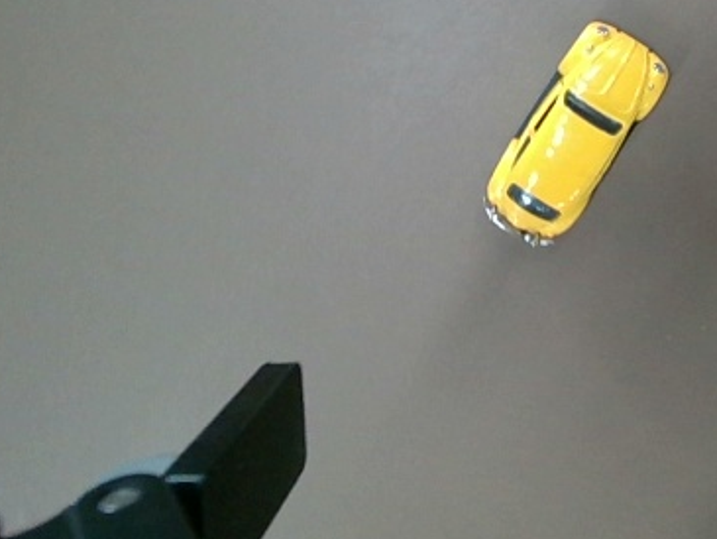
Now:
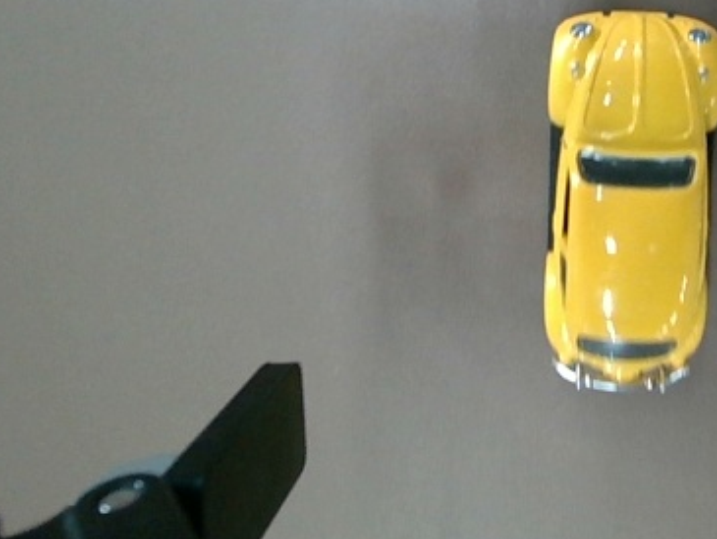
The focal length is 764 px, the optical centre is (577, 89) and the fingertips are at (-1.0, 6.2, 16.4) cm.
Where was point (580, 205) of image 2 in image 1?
[553, 117]
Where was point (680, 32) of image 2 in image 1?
[650, 61]
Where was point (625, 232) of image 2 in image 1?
[567, 142]
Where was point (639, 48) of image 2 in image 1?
[626, 57]
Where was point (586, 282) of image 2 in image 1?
[531, 160]
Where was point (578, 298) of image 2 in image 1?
[522, 167]
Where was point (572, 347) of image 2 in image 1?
[502, 190]
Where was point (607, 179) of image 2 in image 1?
[575, 110]
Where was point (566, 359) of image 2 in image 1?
[492, 197]
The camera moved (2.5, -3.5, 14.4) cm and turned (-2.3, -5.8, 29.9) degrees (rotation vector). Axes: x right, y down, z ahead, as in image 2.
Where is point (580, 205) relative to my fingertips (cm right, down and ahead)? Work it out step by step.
Match in image 1: (553, 117)
Lens distortion: small
With the camera's turn undone = (553, 117) rotated by (2.3, 5.8, -29.9) degrees = (636, 76)
Disparity in y = 76 - 205 = -129 px
Pixels from centre = 76 - 89 = -13 px
Depth = (focal length · move down - pixels from centre · move ahead) / disparity = (764 · (-3.5) - (-13) · 14.4) / (-129) = (-2674 - (-187.2)) / (-129) = -2486.8 / (-129) = 19.3 cm
Right of the camera = (x - centre x) · depth / focal length = (580 - 577) · 19.3 / 764 = 0.1 cm
Down from the camera = (y - centre y) · depth / focal length = (205 - 89) · 19.3 / 764 = 2.9 cm
Offset = (right, down, depth) - fingertips = (0.1, 2.9, 19.3) - (-1.0, 6.2, 16.4) = (1.1, -3.3, 2.9) cm
Would the fingertips close on that exact spot? no
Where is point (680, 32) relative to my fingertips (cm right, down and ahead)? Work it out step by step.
Match in image 1: (650, 61)
Lens distortion: small
With the camera's turn undone = (650, 61) rotated by (2.3, 5.8, -29.9) degrees = (694, -22)
Disparity in y = -22 - 32 = -54 px
Pixels from centre = -22 - 89 = -111 px
Depth = (focal length · move down - pixels from centre · move ahead) / disparity = (764 · (-3.5) - (-111) · 14.4) / (-54) = (-2674 - (-1598.4)) / (-54) = -1075.6 / (-54) = 19.9 cm
Right of the camera = (x - centre x) · depth / focal length = (680 - 577) · 19.9 / 764 = 2.7 cm
Down from the camera = (y - centre y) · depth / focal length = (32 - 89) · 19.9 / 764 = -1.5 cm
Offset = (right, down, depth) - fingertips = (2.7, -1.5, 19.9) - (-1.0, 6.2, 16.4) = (3.7, -7.7, 3.5) cm
Would the fingertips close on that exact spot? no
